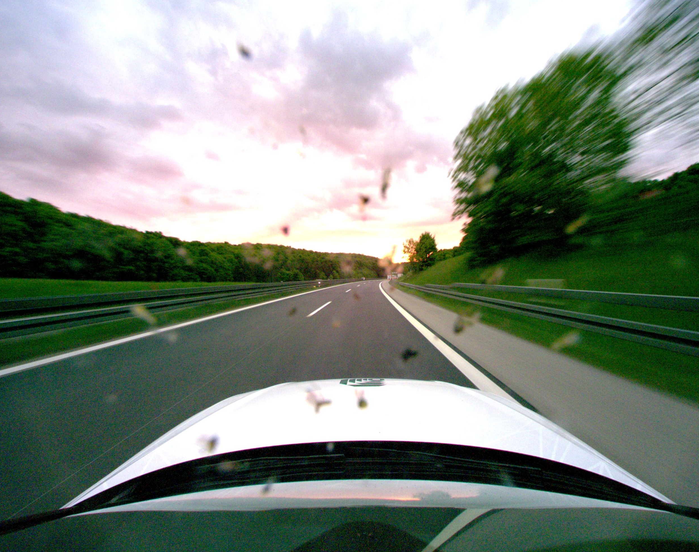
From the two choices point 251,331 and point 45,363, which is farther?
point 251,331

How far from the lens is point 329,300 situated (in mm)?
18165

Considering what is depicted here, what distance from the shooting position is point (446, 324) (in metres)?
8.59

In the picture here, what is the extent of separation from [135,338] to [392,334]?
6601 mm

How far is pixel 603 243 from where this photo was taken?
42.6 feet

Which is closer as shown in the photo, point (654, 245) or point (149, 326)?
point (149, 326)

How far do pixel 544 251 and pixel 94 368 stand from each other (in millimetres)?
18887

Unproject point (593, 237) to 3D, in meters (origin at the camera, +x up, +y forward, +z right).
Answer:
(2.07, 14.39, 13.33)

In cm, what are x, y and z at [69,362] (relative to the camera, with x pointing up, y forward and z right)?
(-159, 525, -518)

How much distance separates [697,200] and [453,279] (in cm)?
1508

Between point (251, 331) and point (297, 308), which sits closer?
point (251, 331)

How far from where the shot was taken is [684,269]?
24.9 ft

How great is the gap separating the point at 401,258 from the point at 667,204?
44361 mm

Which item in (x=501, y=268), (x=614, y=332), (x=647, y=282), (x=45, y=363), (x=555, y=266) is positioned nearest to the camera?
(x=614, y=332)

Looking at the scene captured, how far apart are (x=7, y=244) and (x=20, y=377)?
120m

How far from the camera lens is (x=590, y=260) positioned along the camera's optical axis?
1171 cm

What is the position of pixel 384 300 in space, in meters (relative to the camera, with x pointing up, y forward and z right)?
(-1.60, 17.85, 2.34)

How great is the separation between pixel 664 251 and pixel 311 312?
42.6 feet

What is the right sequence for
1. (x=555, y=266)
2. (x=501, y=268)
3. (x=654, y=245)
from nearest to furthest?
1. (x=654, y=245)
2. (x=555, y=266)
3. (x=501, y=268)

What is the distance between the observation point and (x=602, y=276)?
9.81 meters

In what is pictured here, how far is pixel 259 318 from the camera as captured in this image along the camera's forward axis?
1049 centimetres

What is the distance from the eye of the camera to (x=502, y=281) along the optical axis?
652 inches

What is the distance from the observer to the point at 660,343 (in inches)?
145
